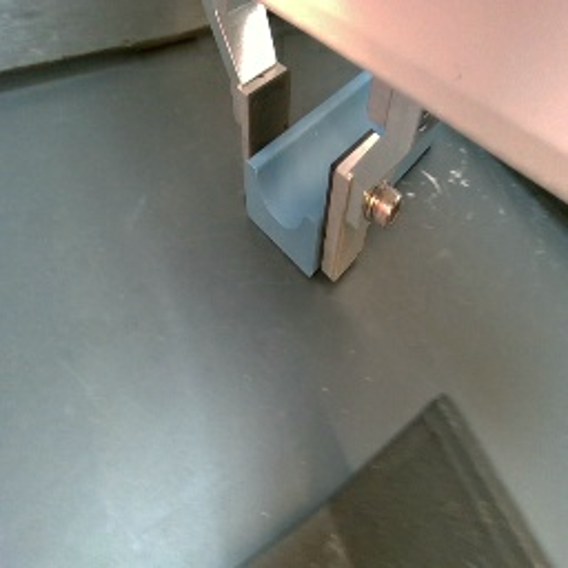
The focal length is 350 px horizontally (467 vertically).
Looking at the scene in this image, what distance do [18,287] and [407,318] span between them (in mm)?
151

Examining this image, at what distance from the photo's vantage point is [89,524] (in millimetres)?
99

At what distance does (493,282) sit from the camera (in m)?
0.15

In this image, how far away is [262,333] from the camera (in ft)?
0.42

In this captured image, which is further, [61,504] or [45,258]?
[45,258]

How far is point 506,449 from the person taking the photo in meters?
0.12

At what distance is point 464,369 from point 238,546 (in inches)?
3.60

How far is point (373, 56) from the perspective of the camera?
7.1 cm

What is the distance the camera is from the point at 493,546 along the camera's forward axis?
0.07m

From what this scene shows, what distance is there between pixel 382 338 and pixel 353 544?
0.06m

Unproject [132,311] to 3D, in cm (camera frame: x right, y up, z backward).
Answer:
(-5.5, -0.7, -13.0)

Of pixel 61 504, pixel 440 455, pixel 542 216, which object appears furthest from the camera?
pixel 542 216

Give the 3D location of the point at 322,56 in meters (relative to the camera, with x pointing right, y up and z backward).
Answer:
(0.029, 0.109, -0.218)

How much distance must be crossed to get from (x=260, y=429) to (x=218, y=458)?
0.01 m

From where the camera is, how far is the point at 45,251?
0.460ft

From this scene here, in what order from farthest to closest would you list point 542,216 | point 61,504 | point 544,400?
point 542,216 > point 544,400 > point 61,504

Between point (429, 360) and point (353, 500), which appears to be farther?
point (429, 360)

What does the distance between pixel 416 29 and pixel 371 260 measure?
0.296 feet

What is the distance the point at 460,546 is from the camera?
0.08 meters

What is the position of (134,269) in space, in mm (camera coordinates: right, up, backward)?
(-57, 5, -139)

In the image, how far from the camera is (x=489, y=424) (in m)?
0.12

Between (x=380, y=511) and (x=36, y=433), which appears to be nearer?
(x=380, y=511)

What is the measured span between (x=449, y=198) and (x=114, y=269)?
154 mm
